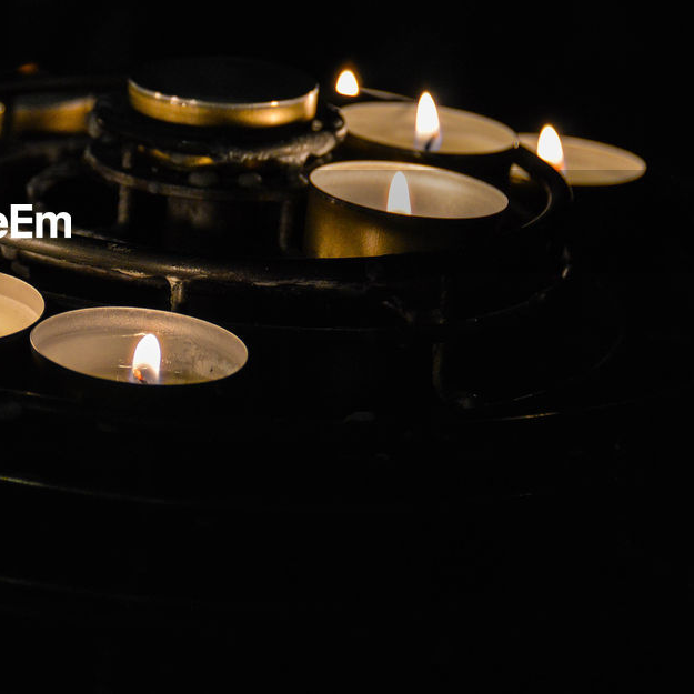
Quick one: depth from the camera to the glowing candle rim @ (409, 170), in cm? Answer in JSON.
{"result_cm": 39.5}
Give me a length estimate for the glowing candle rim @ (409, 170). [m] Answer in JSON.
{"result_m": 0.040}
